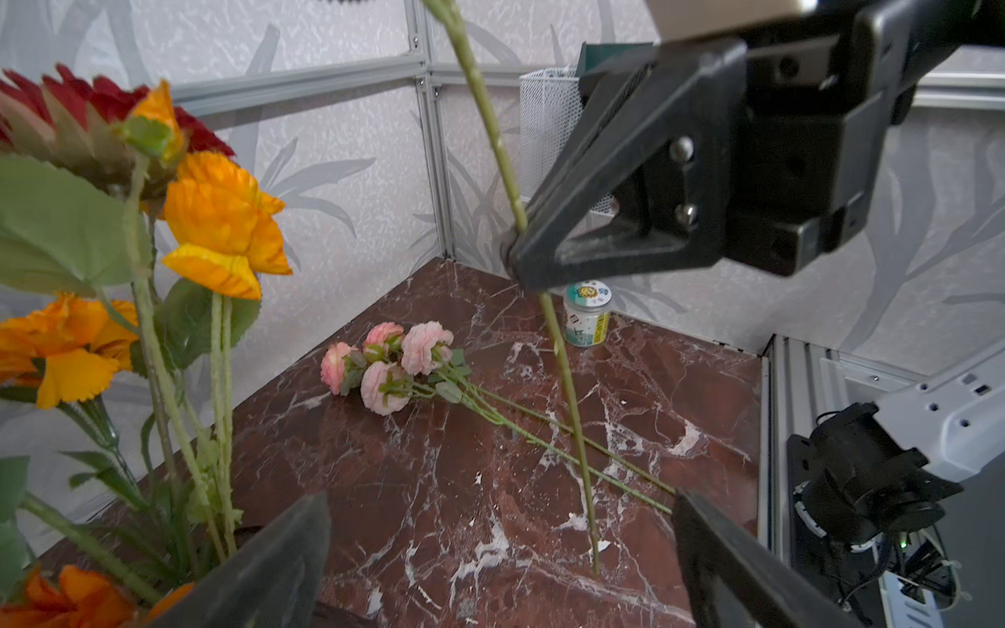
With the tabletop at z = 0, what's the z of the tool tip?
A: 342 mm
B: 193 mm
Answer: A
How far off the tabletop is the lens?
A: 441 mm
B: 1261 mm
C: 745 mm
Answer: A
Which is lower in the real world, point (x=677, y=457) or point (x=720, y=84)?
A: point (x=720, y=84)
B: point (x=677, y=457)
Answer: B
